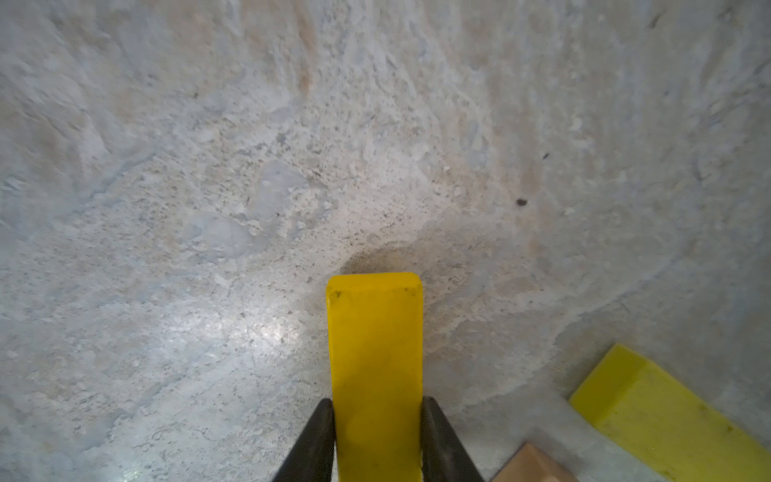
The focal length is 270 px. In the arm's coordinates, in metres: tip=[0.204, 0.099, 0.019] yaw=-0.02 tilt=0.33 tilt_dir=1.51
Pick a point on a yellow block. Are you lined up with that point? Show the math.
Yellow block: at (373, 303)
Spot straight below the gripper: (375, 410)
Gap right in the image ≈ -0.002 m
Gap up in the image ≈ 0.040 m
Image right, in the arm's axes = (cos(yaw), sin(yaw)) = (cos(-0.02), sin(-0.02)) = (1.000, -0.020)
Image up, in the arm's axes = (-sin(yaw), cos(yaw)) = (0.020, 1.000)
Move = gap right · image right + gap up · image up = -0.002 · (1.000, -0.020) + 0.040 · (0.020, 1.000) = (-0.001, 0.040) m
New position = tip + move = (0.204, 0.099) + (-0.001, 0.040) = (0.203, 0.139) m
Length of the move = √((-0.001)² + 0.040²) = 0.040 m
Lined up (within 0.02 m)? 0.040 ≥ 0.02, so no
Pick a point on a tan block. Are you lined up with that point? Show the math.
Tan block: at (531, 466)
Spot straight below the gripper: (375, 410)
Gap right in the image ≈ 0.061 m
Gap up in the image ≈ -0.026 m
Image right, in the arm's axes = (cos(yaw), sin(yaw)) = (cos(-0.02), sin(-0.02)) = (1.000, -0.020)
Image up, in the arm's axes = (-sin(yaw), cos(yaw)) = (0.020, 1.000)
Move = gap right · image right + gap up · image up = 0.061 · (1.000, -0.020) + (-0.026) · (0.020, 1.000) = (0.060, -0.027) m
New position = tip + move = (0.204, 0.099) + (0.060, -0.027) = (0.264, 0.072) m
Length of the move = √(0.060² + (-0.027)²) = 0.066 m
Lined up (within 0.02 m)? 0.066 ≥ 0.02, so no
